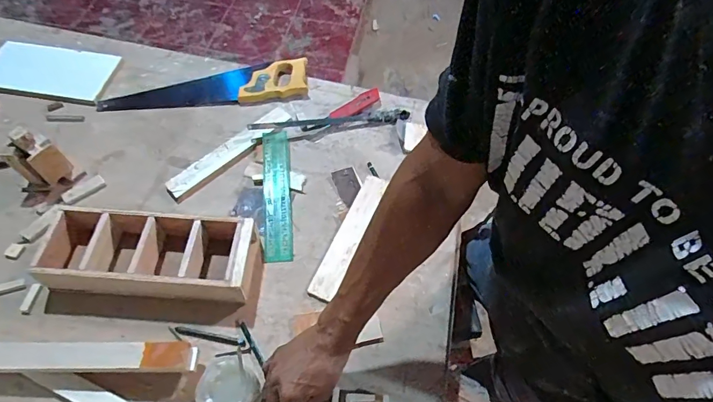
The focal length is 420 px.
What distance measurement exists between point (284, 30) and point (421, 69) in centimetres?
65.1

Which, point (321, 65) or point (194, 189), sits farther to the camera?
point (321, 65)

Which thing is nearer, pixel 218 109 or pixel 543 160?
pixel 543 160

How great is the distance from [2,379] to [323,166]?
1.802 feet

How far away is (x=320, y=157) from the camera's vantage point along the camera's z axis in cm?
77.8

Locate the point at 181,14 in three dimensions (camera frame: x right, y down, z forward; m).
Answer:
(-0.795, -0.846, 1.903)

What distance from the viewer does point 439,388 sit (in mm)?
578

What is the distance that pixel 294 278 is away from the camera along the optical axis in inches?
25.55

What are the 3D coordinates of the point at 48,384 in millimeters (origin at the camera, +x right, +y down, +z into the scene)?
(-398, 237, 543)

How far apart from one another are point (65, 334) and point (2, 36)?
77.0 centimetres

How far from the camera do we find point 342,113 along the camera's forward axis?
2.701ft

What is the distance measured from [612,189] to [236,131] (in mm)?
695

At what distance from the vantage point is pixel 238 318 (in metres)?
0.608

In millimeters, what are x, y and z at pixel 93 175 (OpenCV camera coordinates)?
(-460, -45, 735)

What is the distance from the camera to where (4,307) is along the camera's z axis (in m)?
0.605

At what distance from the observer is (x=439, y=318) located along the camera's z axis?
0.630 m

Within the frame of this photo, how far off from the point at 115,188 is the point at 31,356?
0.286m

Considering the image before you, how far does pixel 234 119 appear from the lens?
0.829 meters

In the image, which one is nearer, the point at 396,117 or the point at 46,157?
the point at 46,157

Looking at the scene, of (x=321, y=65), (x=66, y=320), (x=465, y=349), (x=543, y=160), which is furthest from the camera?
(x=321, y=65)

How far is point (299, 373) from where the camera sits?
1.569 ft

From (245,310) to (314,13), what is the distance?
1.626m

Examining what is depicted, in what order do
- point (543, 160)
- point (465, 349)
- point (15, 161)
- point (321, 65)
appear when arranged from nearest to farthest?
point (543, 160), point (15, 161), point (465, 349), point (321, 65)
